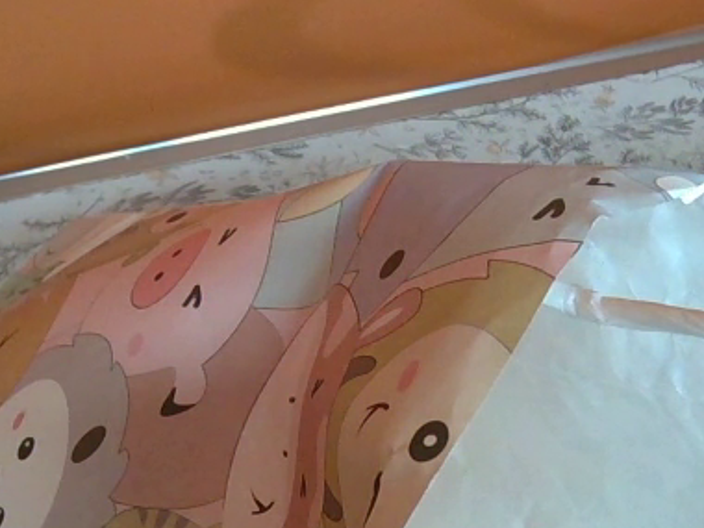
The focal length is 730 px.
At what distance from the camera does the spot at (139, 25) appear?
44.5 cm.

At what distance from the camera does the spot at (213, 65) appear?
48.4 cm.

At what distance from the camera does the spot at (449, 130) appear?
49.9 cm.

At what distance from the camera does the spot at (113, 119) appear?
48.8 cm.

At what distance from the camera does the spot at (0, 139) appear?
47.0 cm.

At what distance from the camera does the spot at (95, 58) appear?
45.2 cm.

